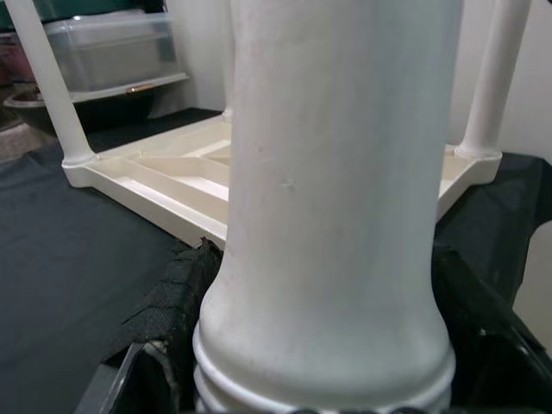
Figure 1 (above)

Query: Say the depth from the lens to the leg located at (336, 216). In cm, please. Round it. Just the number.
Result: 6
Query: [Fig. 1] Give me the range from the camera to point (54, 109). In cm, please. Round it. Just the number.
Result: 53
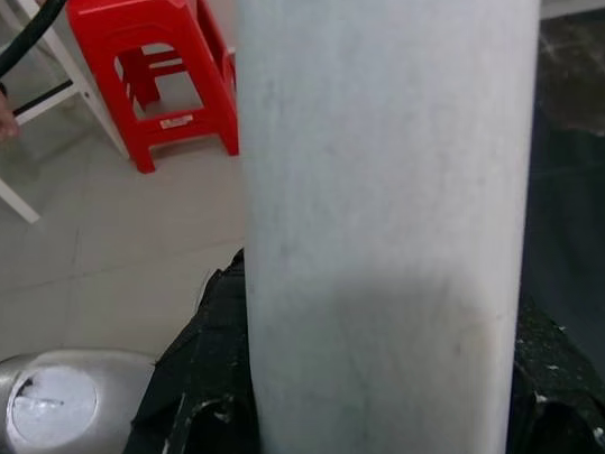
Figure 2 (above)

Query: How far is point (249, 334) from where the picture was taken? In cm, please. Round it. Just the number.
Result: 6
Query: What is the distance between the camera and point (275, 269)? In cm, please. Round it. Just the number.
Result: 6
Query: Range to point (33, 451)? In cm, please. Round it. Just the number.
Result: 28
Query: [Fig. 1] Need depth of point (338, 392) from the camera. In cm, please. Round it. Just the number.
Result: 5
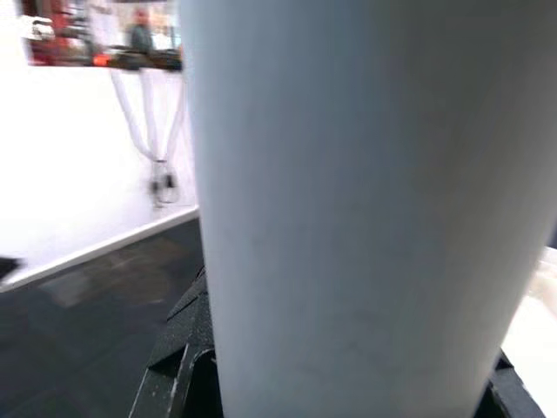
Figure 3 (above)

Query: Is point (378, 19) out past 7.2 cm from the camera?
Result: No
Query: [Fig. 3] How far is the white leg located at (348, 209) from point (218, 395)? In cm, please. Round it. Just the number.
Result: 4
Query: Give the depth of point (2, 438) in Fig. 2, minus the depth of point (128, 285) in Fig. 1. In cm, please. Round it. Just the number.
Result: -6
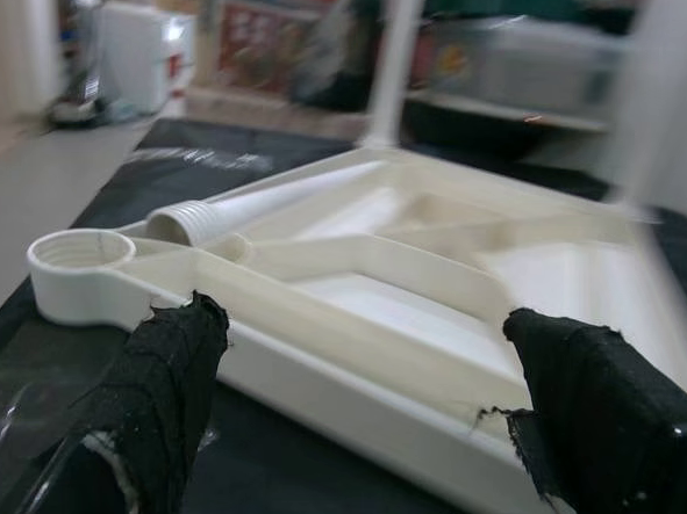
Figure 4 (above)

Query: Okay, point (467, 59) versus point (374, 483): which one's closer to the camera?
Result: point (374, 483)
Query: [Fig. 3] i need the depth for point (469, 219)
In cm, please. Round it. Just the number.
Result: 4
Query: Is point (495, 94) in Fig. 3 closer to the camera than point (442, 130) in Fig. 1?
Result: Yes
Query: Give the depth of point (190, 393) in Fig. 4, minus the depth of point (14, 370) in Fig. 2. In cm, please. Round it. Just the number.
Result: -22
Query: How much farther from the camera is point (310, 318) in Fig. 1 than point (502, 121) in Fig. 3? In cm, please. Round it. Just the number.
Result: 2
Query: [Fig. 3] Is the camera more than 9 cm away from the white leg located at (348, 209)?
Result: No
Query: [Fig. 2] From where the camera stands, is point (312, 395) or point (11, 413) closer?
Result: point (312, 395)
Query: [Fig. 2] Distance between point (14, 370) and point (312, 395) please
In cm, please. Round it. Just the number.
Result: 31
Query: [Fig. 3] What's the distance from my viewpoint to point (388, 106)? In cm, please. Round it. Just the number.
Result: 4
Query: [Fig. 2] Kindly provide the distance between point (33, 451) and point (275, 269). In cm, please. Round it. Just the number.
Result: 30
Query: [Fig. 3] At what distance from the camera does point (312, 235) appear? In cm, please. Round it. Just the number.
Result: 4
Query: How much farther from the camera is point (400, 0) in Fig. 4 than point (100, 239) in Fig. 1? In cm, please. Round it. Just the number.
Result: 20
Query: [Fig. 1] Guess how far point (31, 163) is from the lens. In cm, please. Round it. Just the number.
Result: 69
